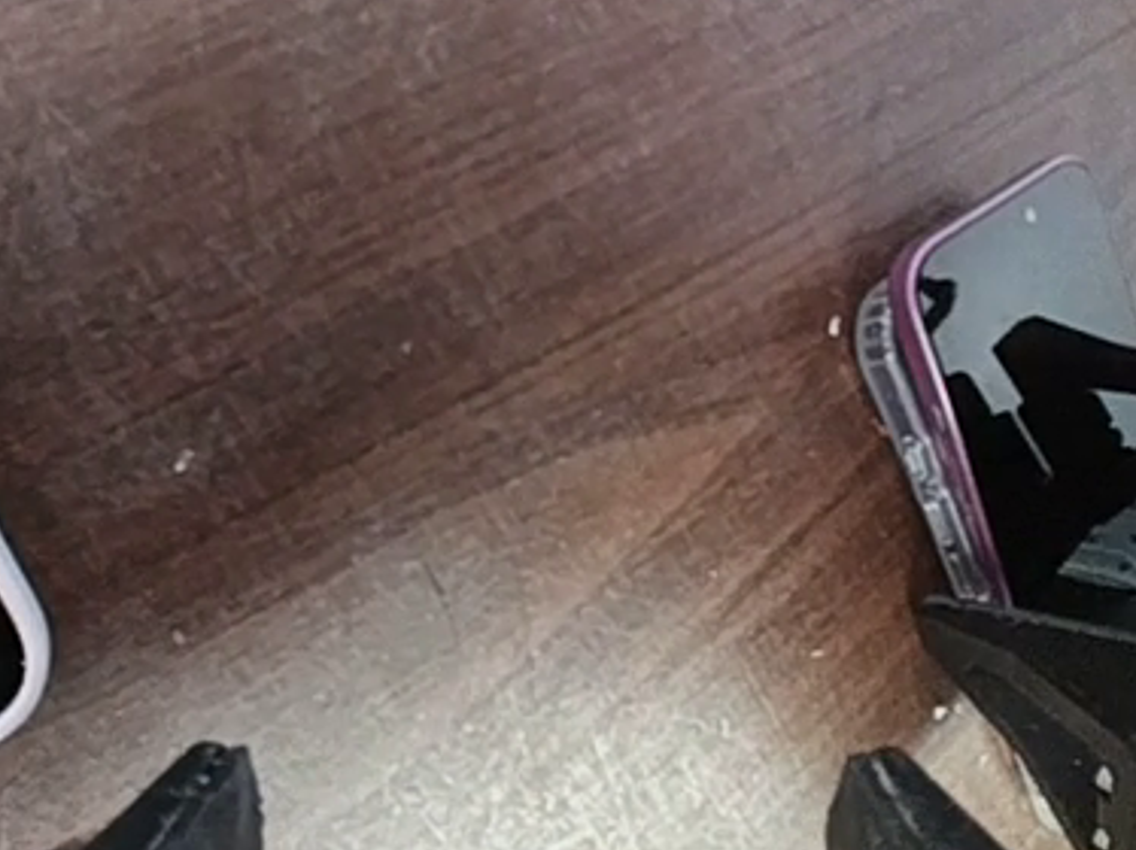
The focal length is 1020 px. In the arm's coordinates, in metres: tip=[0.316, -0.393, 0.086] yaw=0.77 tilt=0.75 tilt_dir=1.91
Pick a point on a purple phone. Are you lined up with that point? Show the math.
Purple phone: at (1006, 368)
Going straight down, the gripper lands at: (384, 690)
Offset right in the picture ~ 0.124 m
Offset up in the picture ~ 0.059 m
Picture right, in the arm's axes = (cos(yaw), sin(yaw)) = (cos(0.77), sin(0.77)) = (0.718, 0.696)
Picture up, in the arm's axes = (-sin(yaw), cos(yaw)) = (-0.696, 0.718)
Move = offset right * picture right + offset up * picture up = 0.124 * (0.718, 0.696) + 0.059 * (-0.696, 0.718) = (0.048, 0.129) m
New position = tip + move = (0.316, -0.393) + (0.048, 0.129) = (0.364, -0.264) m
Length of the move = sqrt(0.048**2 + 0.129**2) = 0.138 m
Lined up (within 0.02 m)? 0.138 >= 0.02, so no
